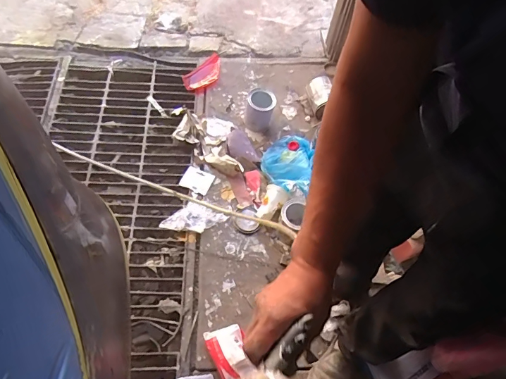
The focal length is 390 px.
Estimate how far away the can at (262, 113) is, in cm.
148.5
